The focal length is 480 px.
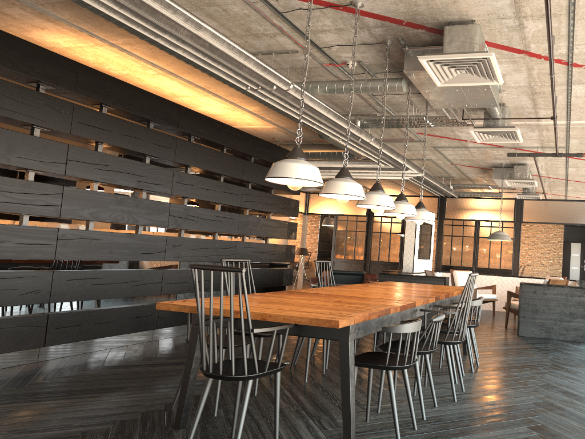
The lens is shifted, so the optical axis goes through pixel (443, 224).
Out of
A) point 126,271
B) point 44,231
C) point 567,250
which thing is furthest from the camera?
point 567,250

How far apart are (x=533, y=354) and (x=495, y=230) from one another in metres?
7.09

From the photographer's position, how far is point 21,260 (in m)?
4.07

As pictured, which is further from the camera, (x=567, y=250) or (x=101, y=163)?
(x=567, y=250)

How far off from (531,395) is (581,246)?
14966 millimetres

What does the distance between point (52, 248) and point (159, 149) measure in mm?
1528

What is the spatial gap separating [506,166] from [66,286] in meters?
7.45

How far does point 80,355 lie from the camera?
4.57 m

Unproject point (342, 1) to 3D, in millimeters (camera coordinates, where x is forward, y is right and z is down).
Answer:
(3737, -798, -1751)

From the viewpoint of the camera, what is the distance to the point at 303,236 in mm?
13147

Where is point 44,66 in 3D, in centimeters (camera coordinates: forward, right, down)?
(413, -347, -137)

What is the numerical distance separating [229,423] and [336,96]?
416cm

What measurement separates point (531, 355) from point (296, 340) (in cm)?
293

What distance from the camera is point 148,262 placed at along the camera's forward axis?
5.31 metres

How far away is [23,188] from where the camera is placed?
4.01m

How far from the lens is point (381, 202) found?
4129 millimetres

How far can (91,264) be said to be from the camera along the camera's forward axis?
467cm

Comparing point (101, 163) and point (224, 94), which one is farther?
point (224, 94)

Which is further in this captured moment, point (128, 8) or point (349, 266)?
point (349, 266)

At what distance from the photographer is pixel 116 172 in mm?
4827

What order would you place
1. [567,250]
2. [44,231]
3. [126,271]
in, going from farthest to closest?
[567,250] → [126,271] → [44,231]

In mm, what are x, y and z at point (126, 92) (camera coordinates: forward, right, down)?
(4899, -3269, -1354)

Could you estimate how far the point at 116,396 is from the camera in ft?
11.2
